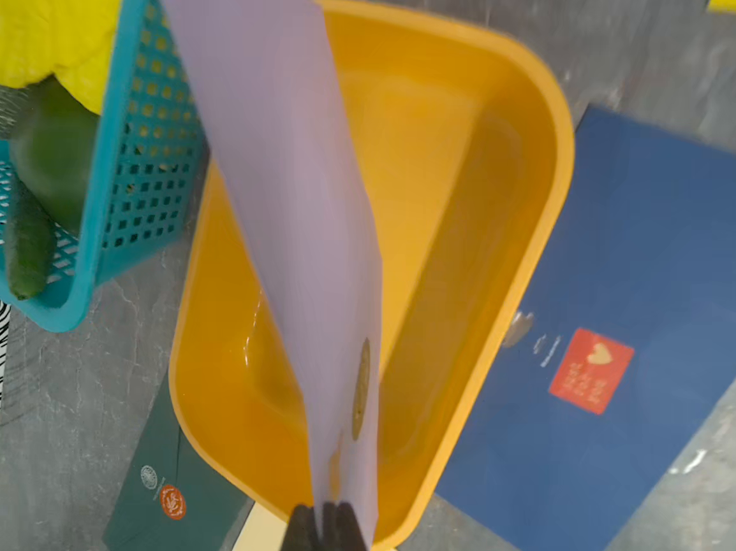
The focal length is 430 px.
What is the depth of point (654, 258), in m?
0.206
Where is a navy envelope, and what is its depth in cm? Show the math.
Pixel: (691, 239)
Endpoints: (479, 520), (729, 153)
Size in the image = sqrt((729 - 479)**2 + (520 - 153)**2) = 444 px
True size ~ 21.9 cm
Depth = focal length * true size / size in the image = 430 * 21.9 / 444 = 21.2 cm
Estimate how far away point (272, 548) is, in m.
0.329
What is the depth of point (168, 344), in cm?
34.5
